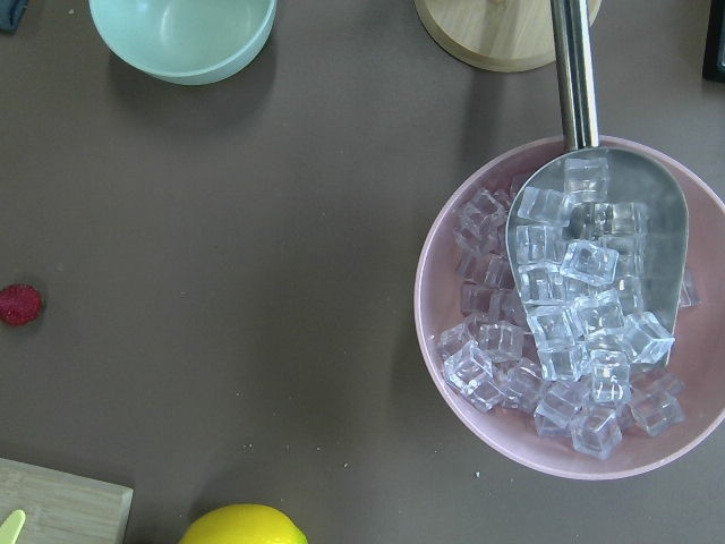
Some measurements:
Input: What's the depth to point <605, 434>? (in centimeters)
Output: 31.4 cm
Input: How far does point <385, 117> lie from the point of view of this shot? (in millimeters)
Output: 417 mm
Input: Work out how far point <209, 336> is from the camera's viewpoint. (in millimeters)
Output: 405 mm
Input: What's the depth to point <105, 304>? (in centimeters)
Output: 40.9 cm
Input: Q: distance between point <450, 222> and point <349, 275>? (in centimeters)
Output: 10.6 cm
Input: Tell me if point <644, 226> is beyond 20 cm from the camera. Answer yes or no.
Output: Yes
